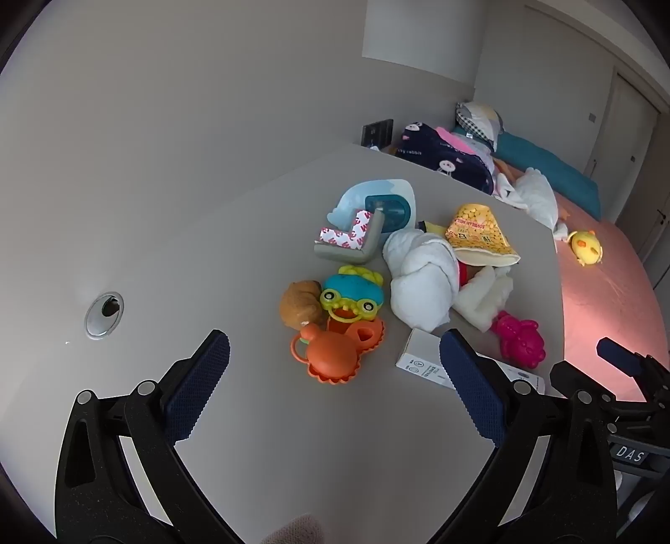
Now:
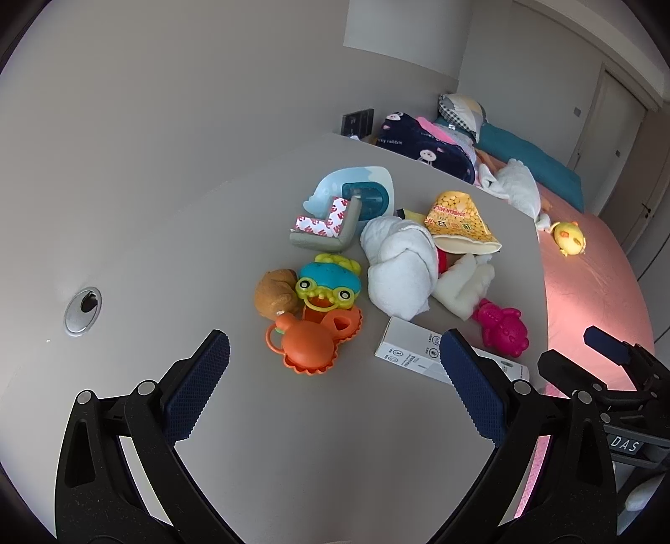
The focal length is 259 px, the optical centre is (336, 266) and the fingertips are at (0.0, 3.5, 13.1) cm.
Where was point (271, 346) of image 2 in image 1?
[296, 355]
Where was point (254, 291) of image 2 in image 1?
[279, 302]
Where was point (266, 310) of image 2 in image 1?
[292, 320]
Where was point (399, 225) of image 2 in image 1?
[422, 238]
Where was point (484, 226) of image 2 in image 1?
[503, 238]
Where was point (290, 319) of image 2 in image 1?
[315, 329]
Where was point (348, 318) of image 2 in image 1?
[371, 329]
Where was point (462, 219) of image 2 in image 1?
[482, 231]
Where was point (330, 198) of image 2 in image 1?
[354, 211]
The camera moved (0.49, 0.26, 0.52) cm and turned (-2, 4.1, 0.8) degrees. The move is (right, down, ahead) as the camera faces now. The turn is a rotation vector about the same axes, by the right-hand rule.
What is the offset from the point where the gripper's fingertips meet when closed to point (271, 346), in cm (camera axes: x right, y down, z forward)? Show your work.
Match in image 1: (296, 355)
Lens distortion: small
Without the rotation = (296, 355) rotated by (2, -4.1, -0.8) degrees = (279, 347)
Disparity in x = 279 - 271 = 8 px, too small to triangulate
Depth ≈ 17.1 cm
Right of the camera ≈ -4.5 cm
Down from the camera ≈ 5.6 cm
Offset = (right, down, depth) - fingertips = (-4.5, 5.6, 17.1) - (0.0, 3.5, 13.1) = (-4.5, 2.1, 4.0) cm
Would closing now pinch that exact spot? no
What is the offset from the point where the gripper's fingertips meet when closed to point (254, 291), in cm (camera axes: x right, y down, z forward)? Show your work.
Match in image 1: (279, 302)
Lens distortion: small
Without the rotation = (279, 302) rotated by (2, -4.1, -0.8) degrees = (260, 294)
Disparity in x = 260 - 254 = 6 px, too small to triangulate
Depth ≈ 20.1 cm
Right of the camera ≈ -6.6 cm
Down from the camera ≈ 2.0 cm
Offset = (right, down, depth) - fingertips = (-6.6, 2.0, 20.1) - (0.0, 3.5, 13.1) = (-6.6, -1.5, 7.0) cm
Would closing now pinch that exact spot? no
